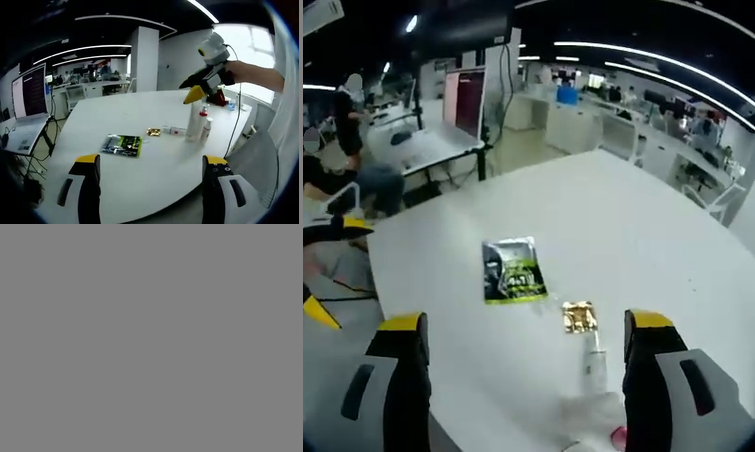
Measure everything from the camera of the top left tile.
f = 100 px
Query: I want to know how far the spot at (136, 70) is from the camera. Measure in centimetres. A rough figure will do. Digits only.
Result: 276
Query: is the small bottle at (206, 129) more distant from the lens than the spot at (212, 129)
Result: No.
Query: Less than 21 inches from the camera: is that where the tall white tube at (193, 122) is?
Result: Yes.
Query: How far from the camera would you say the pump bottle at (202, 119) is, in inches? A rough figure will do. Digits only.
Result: 15
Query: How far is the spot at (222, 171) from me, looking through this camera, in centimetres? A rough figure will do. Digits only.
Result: 6
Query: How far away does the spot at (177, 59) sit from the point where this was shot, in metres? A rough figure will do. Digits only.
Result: 2.95
